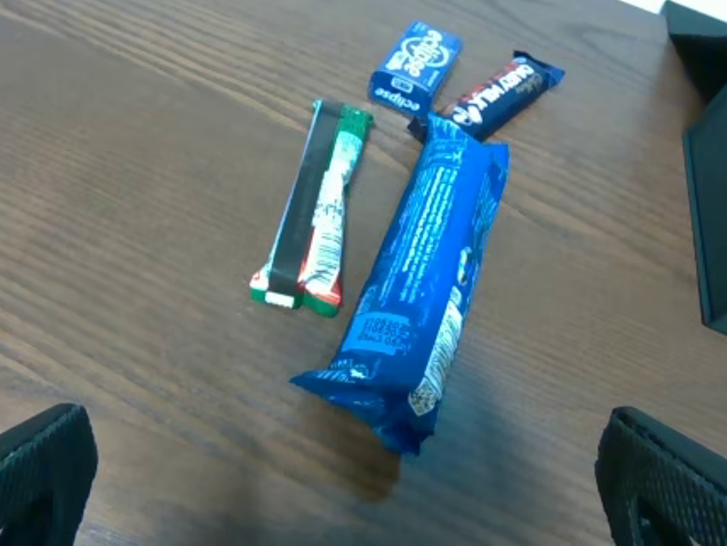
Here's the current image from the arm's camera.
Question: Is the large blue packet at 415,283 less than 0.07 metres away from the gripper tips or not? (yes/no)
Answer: no

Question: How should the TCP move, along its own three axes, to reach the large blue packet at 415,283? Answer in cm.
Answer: right by 2.8 centimetres, down by 3.5 centimetres, forward by 11.2 centimetres

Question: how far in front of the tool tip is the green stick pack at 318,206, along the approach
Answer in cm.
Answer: ~16.8 centimetres

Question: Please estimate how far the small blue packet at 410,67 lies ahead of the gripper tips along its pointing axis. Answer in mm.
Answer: ~283 millimetres

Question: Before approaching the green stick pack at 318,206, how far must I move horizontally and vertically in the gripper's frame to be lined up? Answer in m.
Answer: left by 0.011 metres, down by 0.027 metres

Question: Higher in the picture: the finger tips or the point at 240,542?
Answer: the finger tips

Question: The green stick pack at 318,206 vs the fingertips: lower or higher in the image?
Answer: higher

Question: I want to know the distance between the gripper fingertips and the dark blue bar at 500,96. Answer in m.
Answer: ~0.300 metres

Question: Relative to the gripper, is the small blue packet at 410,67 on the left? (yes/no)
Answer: no

